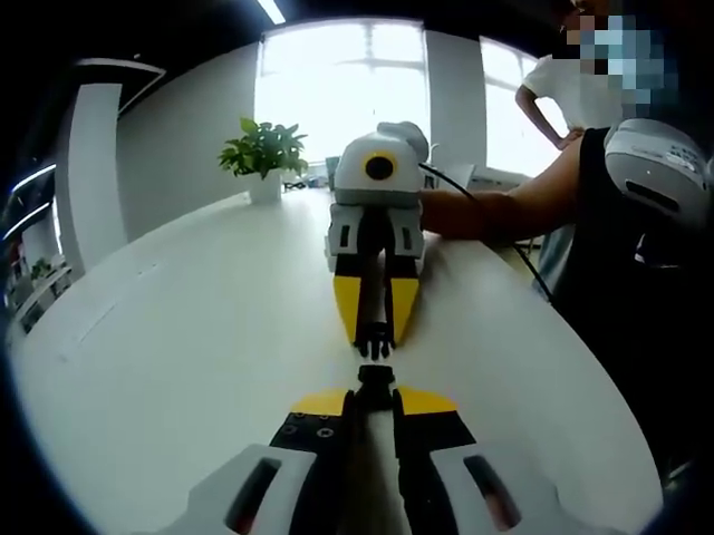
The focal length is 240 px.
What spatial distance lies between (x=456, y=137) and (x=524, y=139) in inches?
34.13

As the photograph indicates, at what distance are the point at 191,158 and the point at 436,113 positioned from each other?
253.1 cm

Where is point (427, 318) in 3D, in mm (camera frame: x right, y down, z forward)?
(50, 32, 191)

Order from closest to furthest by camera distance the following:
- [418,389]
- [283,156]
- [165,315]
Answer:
[418,389], [165,315], [283,156]

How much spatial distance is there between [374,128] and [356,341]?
2.346 meters

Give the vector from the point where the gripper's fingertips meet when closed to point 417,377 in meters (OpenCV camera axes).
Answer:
(0.034, 0.011, 0.014)

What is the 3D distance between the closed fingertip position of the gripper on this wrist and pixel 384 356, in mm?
33

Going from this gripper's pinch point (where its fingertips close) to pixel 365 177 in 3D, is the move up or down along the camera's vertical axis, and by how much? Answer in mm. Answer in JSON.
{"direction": "up", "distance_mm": 134}

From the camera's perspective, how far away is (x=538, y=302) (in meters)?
0.198

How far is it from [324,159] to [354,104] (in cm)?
65.5

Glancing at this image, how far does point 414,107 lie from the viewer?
1843mm

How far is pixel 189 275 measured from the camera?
275 mm

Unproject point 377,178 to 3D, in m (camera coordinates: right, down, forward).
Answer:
(0.008, -0.083, 0.183)

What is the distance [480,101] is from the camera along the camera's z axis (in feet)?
5.512

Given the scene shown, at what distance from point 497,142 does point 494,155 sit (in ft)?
0.518

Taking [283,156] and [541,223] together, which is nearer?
[541,223]

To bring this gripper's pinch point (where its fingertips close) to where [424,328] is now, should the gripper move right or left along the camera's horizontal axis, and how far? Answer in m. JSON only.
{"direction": "right", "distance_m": 0.047}

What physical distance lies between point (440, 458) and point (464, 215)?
13.16 inches

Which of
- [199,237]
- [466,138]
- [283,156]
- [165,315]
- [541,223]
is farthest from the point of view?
[466,138]

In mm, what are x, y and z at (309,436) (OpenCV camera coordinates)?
(-20, 53, 66)

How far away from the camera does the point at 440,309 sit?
201 millimetres

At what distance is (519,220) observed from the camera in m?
0.325

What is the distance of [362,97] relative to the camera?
1792mm

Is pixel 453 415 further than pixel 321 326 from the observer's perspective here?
No

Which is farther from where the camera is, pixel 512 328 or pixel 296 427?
pixel 512 328

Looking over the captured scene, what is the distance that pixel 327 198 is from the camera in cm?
75.6

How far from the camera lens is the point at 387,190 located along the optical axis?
0.610ft
